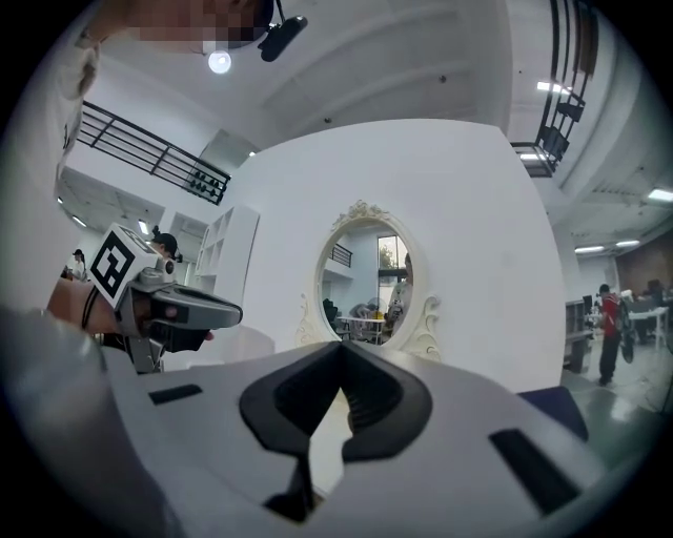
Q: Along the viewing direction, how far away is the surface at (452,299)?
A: approximately 45.5 cm
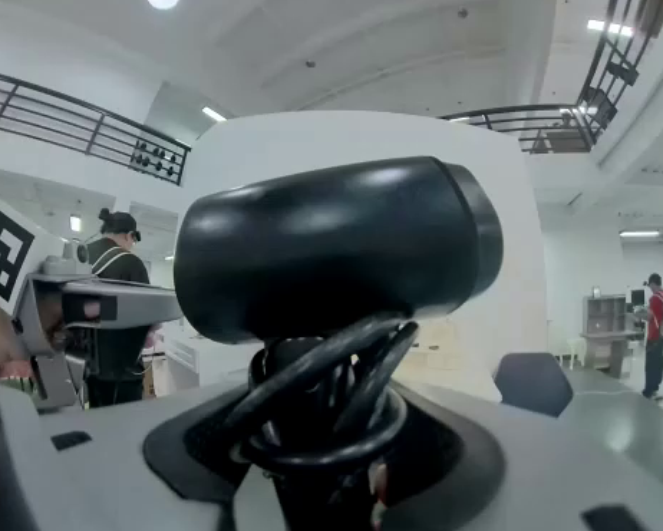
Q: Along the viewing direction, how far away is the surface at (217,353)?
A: approximately 124.7 cm
